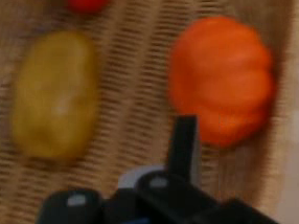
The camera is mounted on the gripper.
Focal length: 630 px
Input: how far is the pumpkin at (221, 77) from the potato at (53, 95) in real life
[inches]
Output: It's about 4.3 in.
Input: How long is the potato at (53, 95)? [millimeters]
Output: That's around 86 mm.
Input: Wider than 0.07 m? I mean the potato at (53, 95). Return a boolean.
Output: false
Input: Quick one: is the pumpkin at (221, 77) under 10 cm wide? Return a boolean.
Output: true
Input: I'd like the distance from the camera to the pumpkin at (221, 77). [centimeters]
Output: The camera is 38.3 cm from the pumpkin at (221, 77).
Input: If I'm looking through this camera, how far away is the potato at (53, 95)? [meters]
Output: About 0.403 m.
